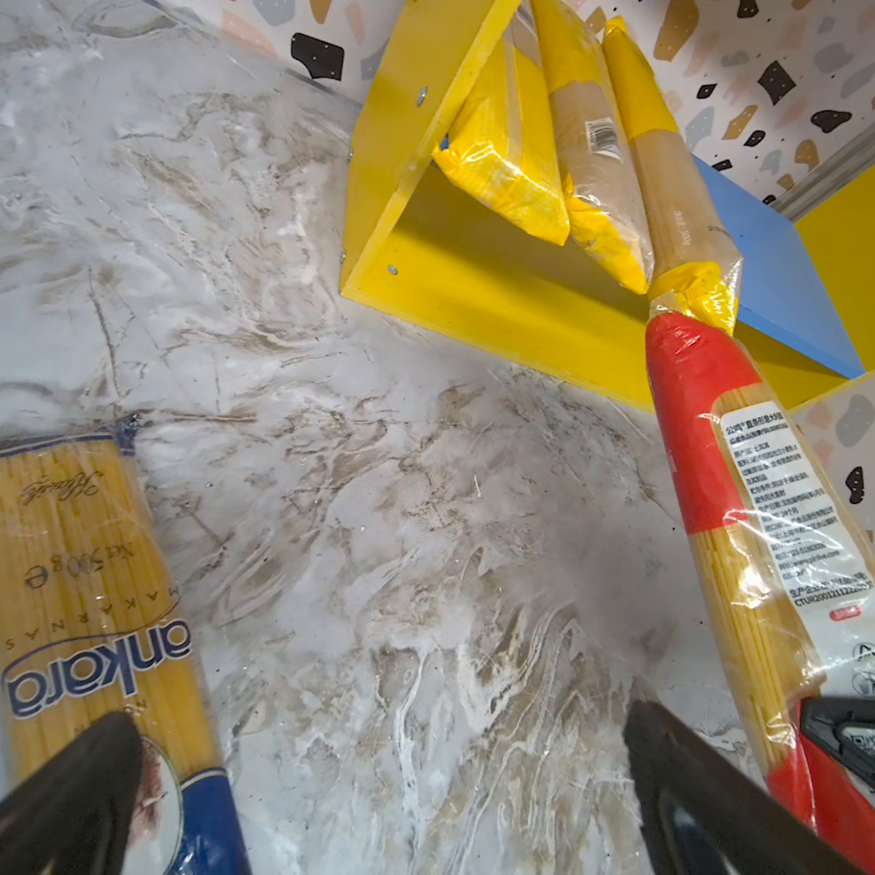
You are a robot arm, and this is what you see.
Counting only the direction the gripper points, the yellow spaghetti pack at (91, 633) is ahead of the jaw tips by 10.6 centimetres.
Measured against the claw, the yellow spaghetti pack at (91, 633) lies left.
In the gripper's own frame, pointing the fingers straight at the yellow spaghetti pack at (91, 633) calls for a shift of 13.1 centimetres to the left and 7.6 centimetres down.
